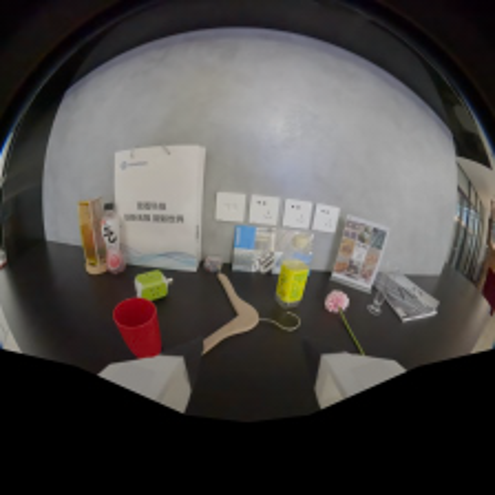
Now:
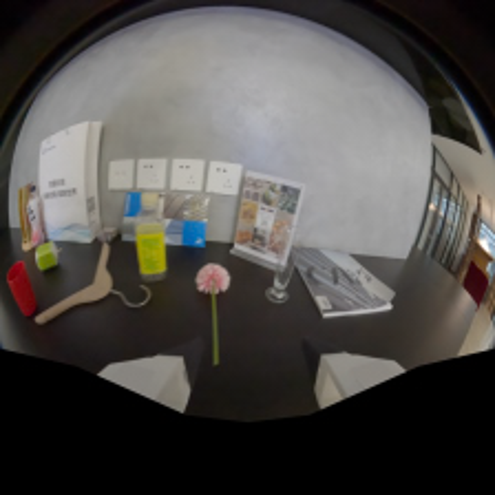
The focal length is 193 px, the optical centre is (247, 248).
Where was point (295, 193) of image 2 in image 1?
[382, 234]
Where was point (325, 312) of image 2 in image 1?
[403, 318]
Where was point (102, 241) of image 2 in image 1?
[213, 271]
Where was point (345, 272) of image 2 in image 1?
[406, 290]
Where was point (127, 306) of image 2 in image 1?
[285, 330]
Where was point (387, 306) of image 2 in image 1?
[434, 312]
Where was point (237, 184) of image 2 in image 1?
[335, 224]
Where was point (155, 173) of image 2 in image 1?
[268, 210]
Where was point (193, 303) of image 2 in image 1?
[330, 321]
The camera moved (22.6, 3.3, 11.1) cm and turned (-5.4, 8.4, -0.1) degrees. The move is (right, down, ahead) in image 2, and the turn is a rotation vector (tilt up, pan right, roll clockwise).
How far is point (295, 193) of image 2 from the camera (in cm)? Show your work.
Match in image 1: (382, 234)
Lens distortion: too large to triangulate
Depth ~ 41.3 cm
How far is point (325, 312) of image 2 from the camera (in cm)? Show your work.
Match in image 1: (403, 318)
Lens distortion: too large to triangulate
Depth ~ 34.1 cm
